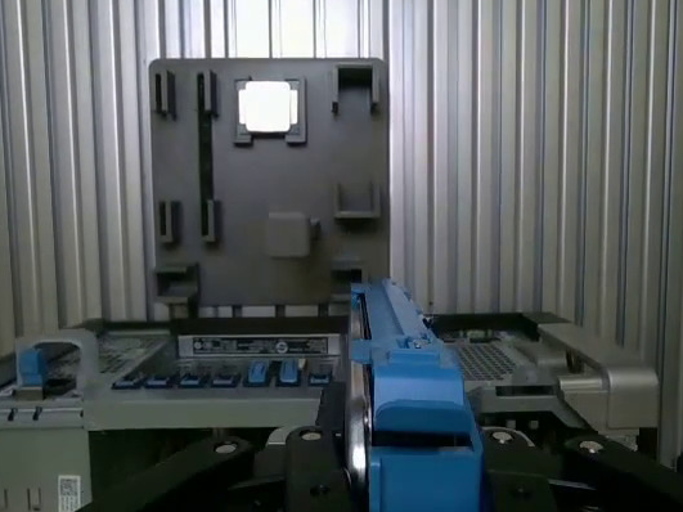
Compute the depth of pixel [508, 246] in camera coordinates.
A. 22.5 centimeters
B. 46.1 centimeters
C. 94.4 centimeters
B

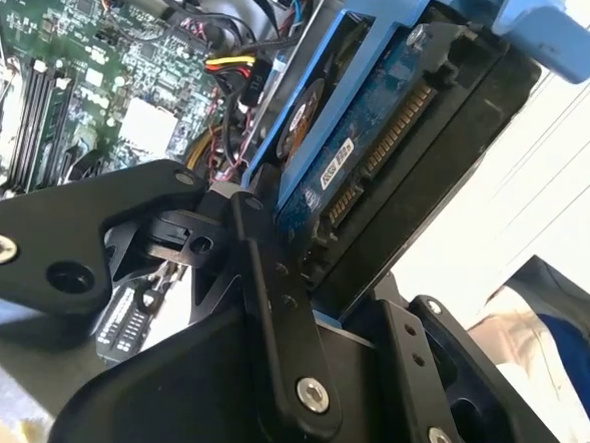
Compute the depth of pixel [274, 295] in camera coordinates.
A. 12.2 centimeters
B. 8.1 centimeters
B

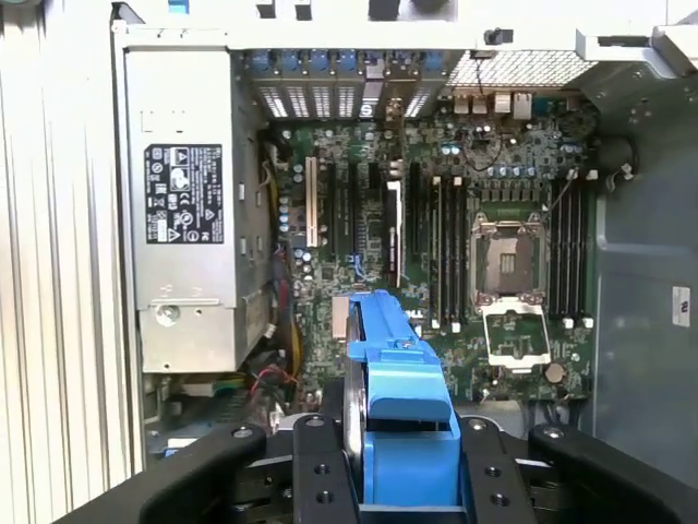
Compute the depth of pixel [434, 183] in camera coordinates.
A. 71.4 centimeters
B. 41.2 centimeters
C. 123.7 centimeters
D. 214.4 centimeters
B

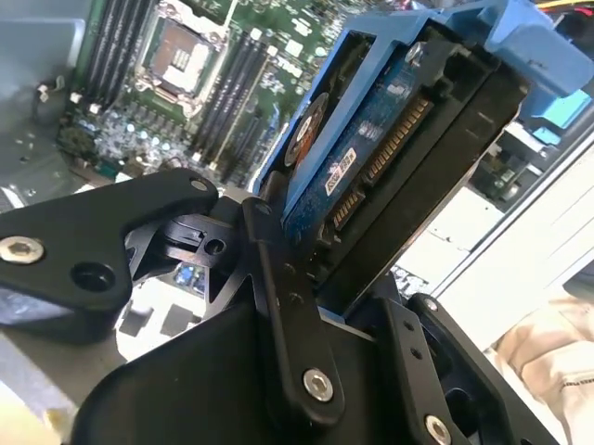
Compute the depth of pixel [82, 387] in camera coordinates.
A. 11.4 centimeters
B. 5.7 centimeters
B

